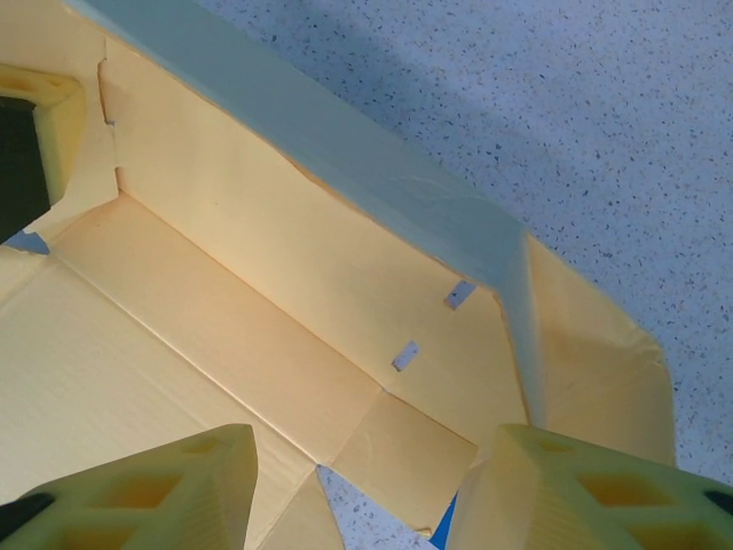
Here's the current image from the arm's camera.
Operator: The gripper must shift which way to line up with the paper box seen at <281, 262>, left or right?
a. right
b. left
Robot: b
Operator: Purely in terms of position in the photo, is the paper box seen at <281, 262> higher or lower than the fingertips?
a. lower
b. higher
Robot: b
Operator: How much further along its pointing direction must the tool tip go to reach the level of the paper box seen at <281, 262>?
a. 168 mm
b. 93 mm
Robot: b
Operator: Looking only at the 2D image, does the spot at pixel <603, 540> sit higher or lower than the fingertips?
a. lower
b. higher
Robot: a
